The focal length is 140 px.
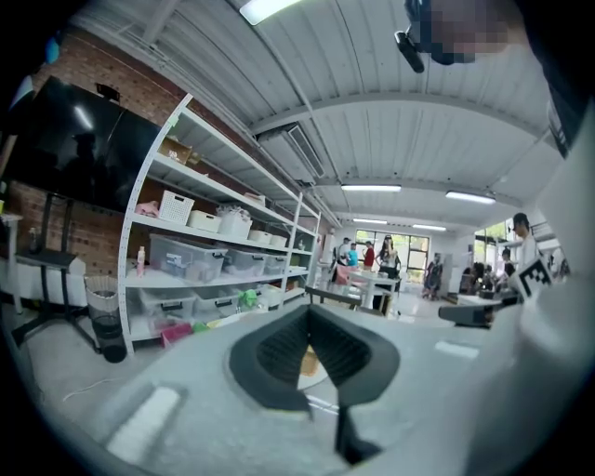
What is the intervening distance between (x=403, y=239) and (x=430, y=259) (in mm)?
1351

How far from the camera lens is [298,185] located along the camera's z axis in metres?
3.053

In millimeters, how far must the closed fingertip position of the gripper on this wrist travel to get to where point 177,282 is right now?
1172

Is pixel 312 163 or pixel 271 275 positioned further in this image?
pixel 312 163

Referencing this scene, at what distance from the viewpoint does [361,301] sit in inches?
46.52

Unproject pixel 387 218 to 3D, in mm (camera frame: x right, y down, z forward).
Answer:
(2743, -593, 4078)

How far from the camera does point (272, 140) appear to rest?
179.0 cm

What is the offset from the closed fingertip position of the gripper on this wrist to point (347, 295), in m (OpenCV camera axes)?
(0.448, 0.523, 1.197)

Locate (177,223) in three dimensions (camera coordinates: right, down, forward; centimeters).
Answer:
(-92.9, -10.4, 85.0)

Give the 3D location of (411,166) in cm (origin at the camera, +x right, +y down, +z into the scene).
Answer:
(198.0, -127.4, 199.6)

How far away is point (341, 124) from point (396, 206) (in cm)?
307.5

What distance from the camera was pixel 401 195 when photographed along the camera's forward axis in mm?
3002

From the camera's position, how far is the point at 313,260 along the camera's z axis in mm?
3085

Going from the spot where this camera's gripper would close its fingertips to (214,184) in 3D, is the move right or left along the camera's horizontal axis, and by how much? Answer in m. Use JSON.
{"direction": "left", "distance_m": 0.709}

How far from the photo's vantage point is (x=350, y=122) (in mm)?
1544

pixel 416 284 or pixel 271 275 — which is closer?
pixel 271 275

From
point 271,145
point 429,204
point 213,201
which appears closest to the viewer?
point 213,201

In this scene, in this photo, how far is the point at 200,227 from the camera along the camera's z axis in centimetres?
100.9

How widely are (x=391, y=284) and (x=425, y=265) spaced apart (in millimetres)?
4020

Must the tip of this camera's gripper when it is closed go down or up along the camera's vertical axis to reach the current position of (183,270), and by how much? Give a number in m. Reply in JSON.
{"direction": "down", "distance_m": 0.187}

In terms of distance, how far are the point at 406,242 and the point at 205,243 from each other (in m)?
5.982

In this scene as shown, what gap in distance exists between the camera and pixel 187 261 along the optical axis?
84.9 centimetres

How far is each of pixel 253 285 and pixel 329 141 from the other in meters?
2.465

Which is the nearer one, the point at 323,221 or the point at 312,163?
the point at 312,163

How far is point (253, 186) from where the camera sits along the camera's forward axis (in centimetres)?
198.4

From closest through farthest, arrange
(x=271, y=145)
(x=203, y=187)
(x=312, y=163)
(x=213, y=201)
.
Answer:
(x=203, y=187) → (x=213, y=201) → (x=271, y=145) → (x=312, y=163)

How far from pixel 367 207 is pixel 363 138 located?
108.56 inches
